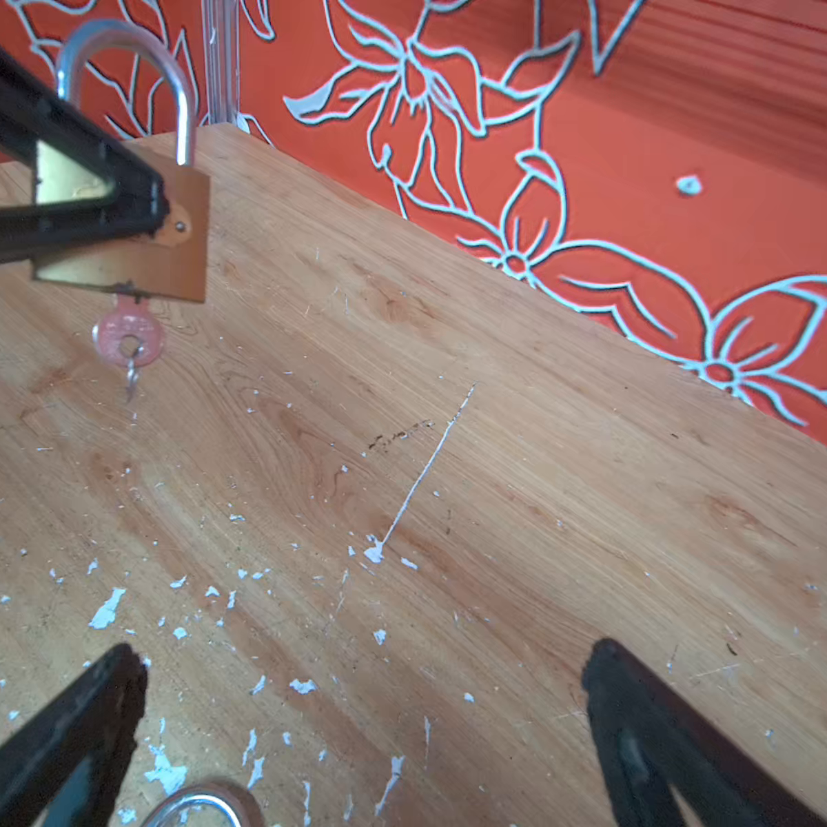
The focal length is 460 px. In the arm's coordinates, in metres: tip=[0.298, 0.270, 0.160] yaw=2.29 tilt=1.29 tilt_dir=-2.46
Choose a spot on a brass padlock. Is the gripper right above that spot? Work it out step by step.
Brass padlock: at (178, 249)
Where the gripper would land: (308, 801)
Gap right in the picture ≈ -0.060 m
Gap up in the picture ≈ 0.102 m
Picture right, in the arm's axes = (cos(yaw), sin(yaw)) = (cos(2.29), sin(2.29)) = (-0.659, 0.752)
Picture up, in the arm's axes = (-sin(yaw), cos(yaw)) = (-0.752, -0.659)
Move = gap right × picture right + gap up × picture up = -0.060 × (-0.659, 0.752) + 0.102 × (-0.752, -0.659) = (-0.037, -0.112) m
Goal = tip + move = (0.298, 0.270) + (-0.037, -0.112) = (0.261, 0.158) m
Distance to move = √((-0.037)² + (-0.112)²) = 0.118 m
Lined up (within 0.02 m)? 0.118 ≥ 0.02, so no
